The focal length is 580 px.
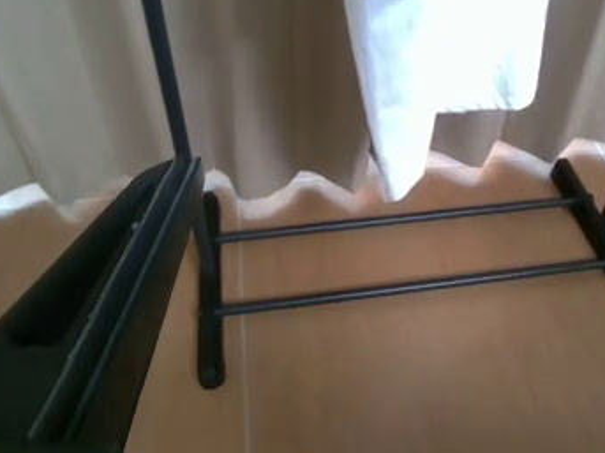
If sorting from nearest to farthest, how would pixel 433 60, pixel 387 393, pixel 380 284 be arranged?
pixel 433 60
pixel 387 393
pixel 380 284

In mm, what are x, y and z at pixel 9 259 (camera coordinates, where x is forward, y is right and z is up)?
(1161, -548, -61)

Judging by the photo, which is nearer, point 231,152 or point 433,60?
point 433,60

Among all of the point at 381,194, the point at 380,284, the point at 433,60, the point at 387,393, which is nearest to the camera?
the point at 433,60

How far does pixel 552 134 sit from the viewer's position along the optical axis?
1186mm

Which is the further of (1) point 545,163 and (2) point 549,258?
(1) point 545,163

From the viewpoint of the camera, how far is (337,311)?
1.033 m

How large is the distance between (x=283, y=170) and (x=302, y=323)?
33.5 cm

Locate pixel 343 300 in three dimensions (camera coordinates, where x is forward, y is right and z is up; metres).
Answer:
(1.040, 0.073, -0.130)

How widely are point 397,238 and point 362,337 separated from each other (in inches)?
9.16

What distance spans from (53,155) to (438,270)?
0.743 metres

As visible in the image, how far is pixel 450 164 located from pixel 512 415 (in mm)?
556

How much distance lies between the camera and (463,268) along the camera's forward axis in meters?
1.077

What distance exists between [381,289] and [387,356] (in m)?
0.130

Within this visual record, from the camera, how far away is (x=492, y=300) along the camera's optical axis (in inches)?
40.52

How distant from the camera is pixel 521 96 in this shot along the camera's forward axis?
830mm

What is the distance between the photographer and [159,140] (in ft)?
3.650

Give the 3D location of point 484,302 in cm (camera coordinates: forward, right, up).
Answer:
(102.7, 32.6, -13.6)

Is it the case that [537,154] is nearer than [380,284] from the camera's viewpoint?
No

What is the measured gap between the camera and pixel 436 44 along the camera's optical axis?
0.662m

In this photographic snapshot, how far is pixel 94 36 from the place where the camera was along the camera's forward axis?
943mm

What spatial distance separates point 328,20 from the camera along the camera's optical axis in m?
0.936

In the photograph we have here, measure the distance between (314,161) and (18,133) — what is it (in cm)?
54.1
